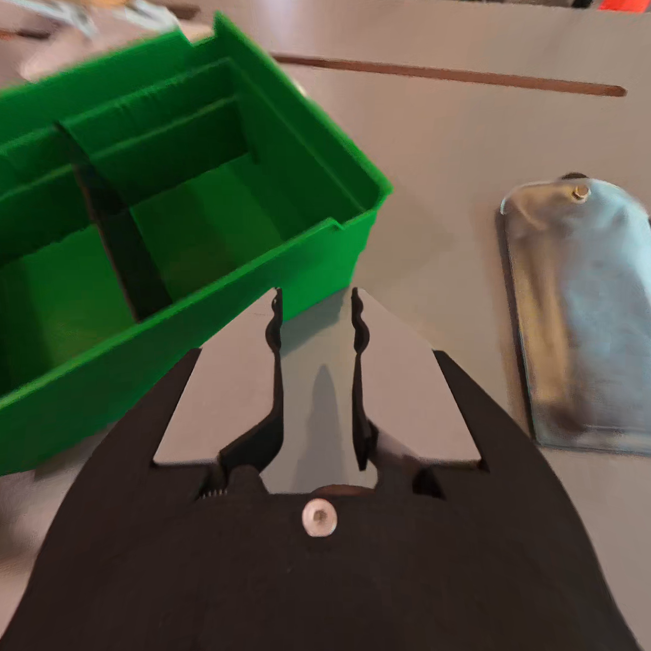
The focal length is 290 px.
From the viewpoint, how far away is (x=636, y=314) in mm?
217

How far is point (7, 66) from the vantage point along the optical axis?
1.216 ft

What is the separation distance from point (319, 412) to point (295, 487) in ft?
0.16

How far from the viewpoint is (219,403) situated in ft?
0.25

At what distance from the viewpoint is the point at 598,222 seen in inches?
9.47

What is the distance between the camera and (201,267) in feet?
0.81

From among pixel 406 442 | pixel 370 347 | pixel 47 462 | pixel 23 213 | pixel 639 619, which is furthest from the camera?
pixel 23 213

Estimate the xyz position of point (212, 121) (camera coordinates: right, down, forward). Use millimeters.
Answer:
(-101, -182, 252)

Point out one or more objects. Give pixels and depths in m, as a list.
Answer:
- grey table (441,140): 0.301 m
- metal plate (587,309): 0.219 m
- bolt (580,193): 0.245 m

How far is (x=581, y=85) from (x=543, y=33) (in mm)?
108

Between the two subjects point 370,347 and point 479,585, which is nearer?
point 479,585

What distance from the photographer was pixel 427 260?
0.817ft

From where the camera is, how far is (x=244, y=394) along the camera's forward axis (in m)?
0.08

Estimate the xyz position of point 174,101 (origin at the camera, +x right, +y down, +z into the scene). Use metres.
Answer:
(-0.122, -0.182, 0.228)

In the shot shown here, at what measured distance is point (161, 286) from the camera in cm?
23.0

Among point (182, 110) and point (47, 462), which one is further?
point (182, 110)

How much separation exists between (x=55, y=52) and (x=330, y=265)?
1.733 ft
